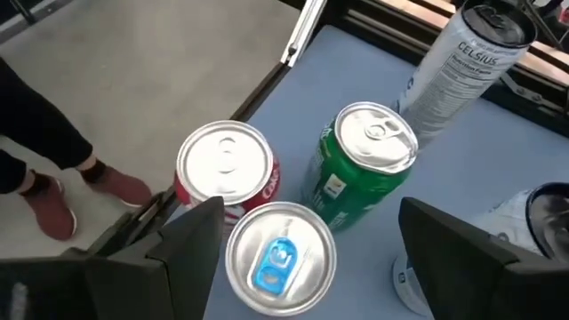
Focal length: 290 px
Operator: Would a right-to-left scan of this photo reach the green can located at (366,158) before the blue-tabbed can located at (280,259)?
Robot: yes
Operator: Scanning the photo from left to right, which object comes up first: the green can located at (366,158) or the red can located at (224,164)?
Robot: the red can
